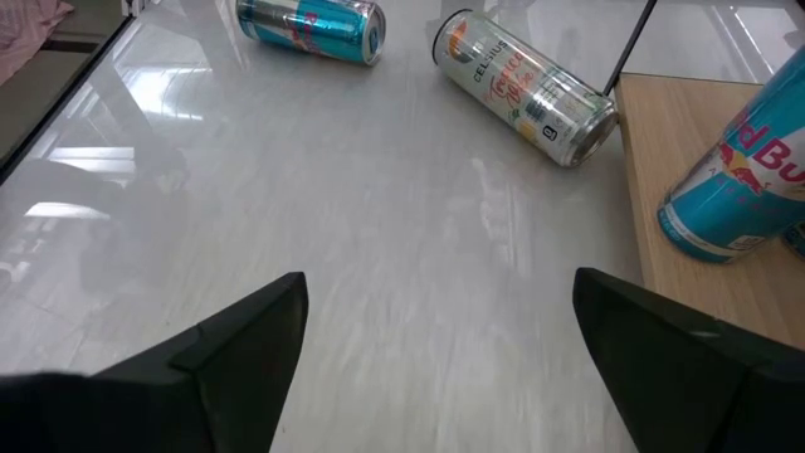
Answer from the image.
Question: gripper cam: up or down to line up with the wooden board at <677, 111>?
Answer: Up

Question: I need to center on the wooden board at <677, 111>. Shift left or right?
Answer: Right

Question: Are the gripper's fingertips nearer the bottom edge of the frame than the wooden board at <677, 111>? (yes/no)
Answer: Yes

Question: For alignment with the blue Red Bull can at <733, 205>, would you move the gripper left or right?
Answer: Right

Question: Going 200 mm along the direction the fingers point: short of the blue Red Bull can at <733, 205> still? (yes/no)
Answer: No

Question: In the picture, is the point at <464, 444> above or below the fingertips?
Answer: Below

